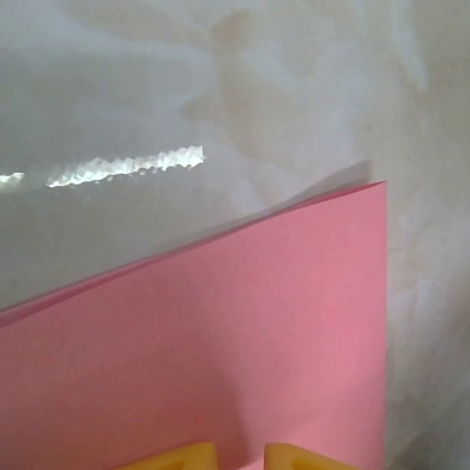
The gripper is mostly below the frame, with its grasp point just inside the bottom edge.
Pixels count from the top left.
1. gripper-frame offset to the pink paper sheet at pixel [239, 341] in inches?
right: 0 inches, up: 1 inch and forward: 0 inches
